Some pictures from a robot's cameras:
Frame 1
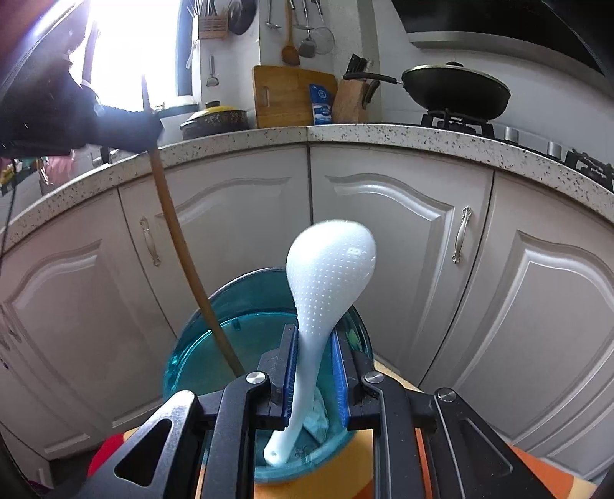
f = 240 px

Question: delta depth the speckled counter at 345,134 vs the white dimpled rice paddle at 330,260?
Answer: 31.4 centimetres

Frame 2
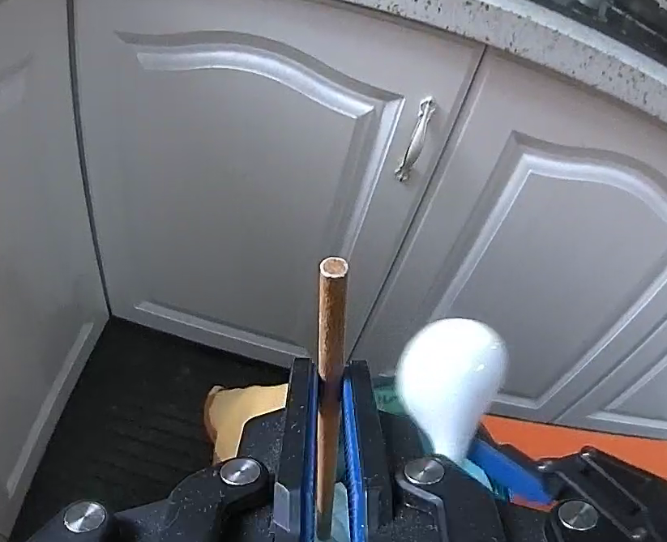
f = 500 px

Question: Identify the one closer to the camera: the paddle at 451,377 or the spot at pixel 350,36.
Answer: the paddle at 451,377

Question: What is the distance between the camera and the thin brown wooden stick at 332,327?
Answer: 10.5 centimetres

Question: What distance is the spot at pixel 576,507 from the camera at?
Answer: 6.8 centimetres

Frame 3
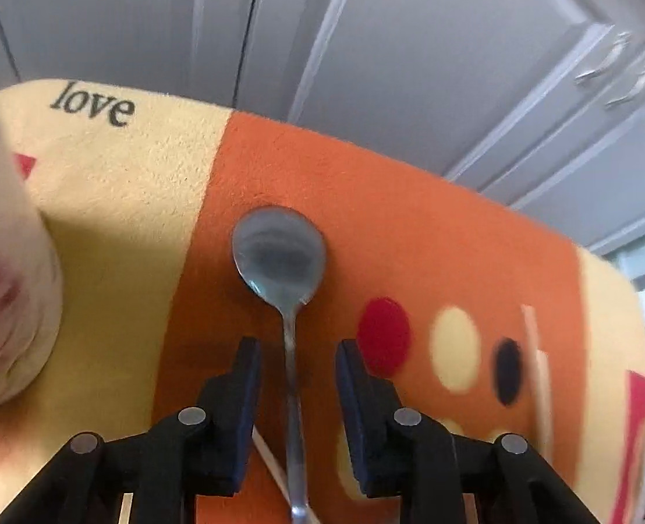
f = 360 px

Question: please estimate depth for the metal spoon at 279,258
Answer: 14.5 centimetres

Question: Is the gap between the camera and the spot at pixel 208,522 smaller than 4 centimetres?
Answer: no

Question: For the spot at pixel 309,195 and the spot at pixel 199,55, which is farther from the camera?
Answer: the spot at pixel 199,55

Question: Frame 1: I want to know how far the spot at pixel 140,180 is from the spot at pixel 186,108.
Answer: 69.7 centimetres

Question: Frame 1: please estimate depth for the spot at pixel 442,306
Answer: 44.2 centimetres

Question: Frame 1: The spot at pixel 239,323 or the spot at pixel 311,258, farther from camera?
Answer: the spot at pixel 239,323

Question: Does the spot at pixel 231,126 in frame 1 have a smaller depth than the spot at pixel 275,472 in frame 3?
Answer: no

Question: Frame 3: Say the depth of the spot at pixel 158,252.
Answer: 13.6 centimetres

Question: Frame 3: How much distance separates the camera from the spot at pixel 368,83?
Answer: 43.7 centimetres

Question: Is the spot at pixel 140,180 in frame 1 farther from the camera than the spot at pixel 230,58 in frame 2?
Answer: no

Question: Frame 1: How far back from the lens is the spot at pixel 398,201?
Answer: 43.3 centimetres

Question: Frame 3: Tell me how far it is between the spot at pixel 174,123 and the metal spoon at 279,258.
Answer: 8.9 centimetres

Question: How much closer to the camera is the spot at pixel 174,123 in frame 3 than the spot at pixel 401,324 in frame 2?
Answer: 60.3 centimetres

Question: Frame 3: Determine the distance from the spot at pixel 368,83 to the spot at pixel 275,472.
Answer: 45.7 centimetres

